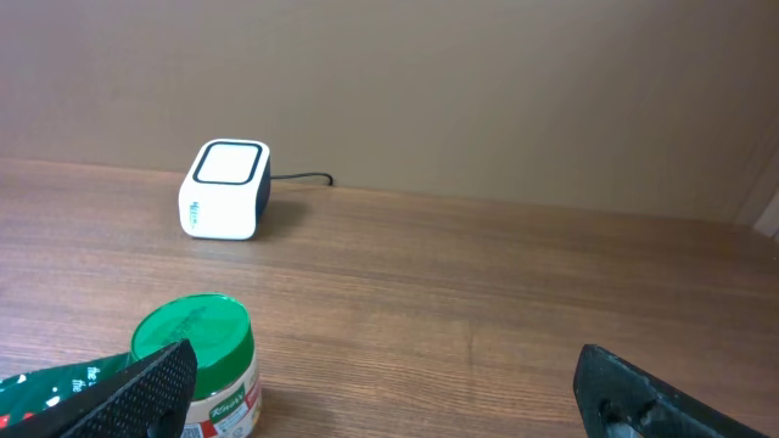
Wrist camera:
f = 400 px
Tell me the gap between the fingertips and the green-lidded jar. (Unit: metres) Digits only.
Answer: 0.181
